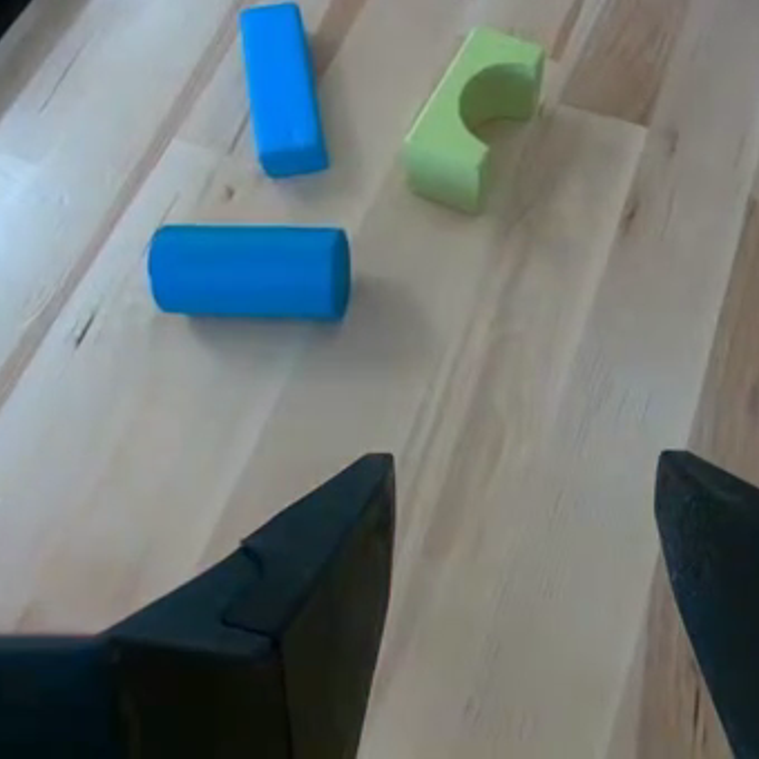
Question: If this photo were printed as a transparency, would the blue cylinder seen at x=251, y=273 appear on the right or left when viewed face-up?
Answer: Left.

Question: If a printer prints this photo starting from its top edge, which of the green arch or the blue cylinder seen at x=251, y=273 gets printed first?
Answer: The green arch.

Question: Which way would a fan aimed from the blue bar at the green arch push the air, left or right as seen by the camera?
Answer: Right.

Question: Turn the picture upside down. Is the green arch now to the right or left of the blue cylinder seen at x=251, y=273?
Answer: Left.

